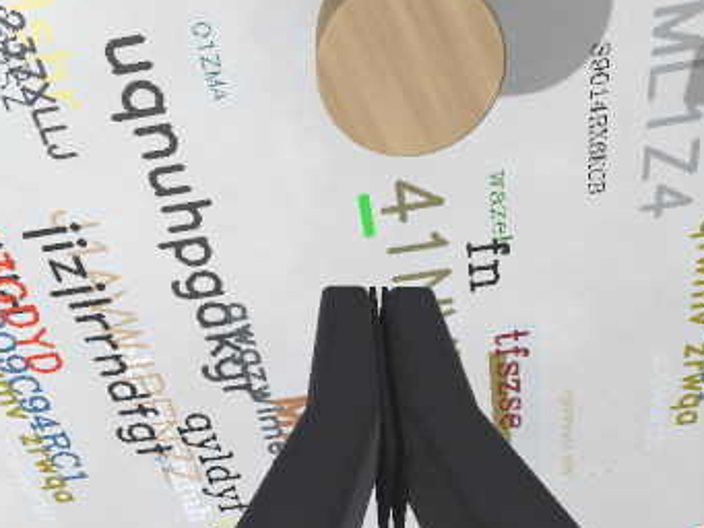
What's the depth of the cylinder at pixel (407, 54) in this frame?
Answer:
15.1 centimetres
What's the depth of the spot at (321, 170) in this frame?
Answer:
20.5 centimetres
What's the depth of the spot at (560, 25) in this frame?
Answer:
18.3 centimetres
